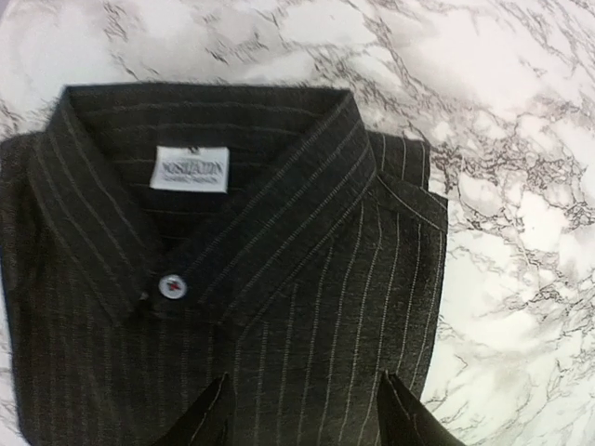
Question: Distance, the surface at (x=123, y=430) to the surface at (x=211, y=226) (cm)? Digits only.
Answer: 12.2

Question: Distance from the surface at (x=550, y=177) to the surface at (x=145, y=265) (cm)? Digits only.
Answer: 27.3

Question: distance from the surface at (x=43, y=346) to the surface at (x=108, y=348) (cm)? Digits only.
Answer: 5.0

